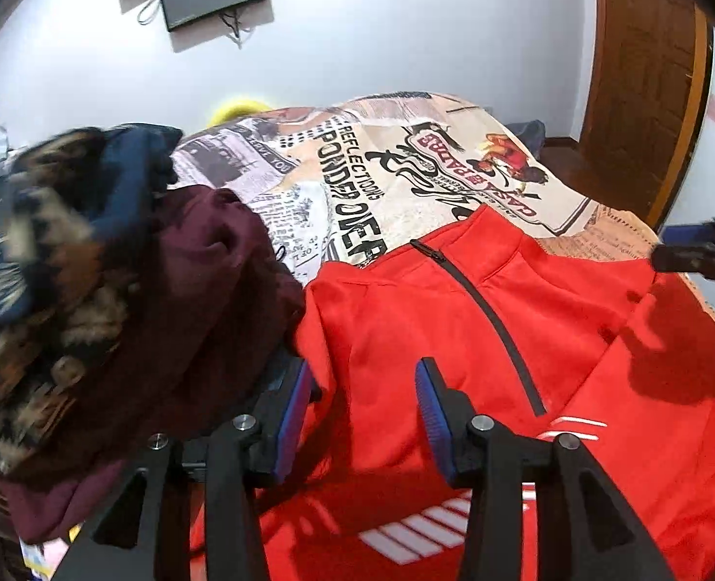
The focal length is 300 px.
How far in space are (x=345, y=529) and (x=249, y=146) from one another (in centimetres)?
52.5

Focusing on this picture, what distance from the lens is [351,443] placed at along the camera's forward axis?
0.544 ft

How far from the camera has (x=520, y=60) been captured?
1.06 meters

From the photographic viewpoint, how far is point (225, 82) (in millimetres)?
862

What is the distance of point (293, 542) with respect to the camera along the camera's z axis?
128 mm

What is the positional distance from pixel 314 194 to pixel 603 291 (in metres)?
0.37

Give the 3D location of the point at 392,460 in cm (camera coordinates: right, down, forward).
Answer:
(2.0, 10.2, 15.8)

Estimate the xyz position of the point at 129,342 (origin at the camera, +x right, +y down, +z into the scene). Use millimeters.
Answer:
(-72, 16, 74)

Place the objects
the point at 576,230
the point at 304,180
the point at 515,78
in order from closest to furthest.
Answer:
the point at 576,230 < the point at 304,180 < the point at 515,78

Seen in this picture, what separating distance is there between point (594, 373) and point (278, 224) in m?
0.38

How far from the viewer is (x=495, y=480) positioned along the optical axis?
2.07 inches

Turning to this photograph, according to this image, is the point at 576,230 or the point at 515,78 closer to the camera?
the point at 576,230

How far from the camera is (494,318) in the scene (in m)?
0.21

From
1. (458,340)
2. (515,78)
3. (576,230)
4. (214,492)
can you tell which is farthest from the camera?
(515,78)

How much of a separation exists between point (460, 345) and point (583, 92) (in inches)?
86.52

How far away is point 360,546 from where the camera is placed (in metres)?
0.12

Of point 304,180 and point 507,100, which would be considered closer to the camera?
point 304,180

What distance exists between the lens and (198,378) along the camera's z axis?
0.11m

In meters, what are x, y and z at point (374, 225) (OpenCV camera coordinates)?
(0.017, -0.066, 0.302)

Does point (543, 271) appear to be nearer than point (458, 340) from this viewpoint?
No

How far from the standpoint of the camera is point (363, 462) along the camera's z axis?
0.521 feet

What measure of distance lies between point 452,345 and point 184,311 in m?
0.16

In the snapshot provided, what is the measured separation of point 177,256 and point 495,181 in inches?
18.46
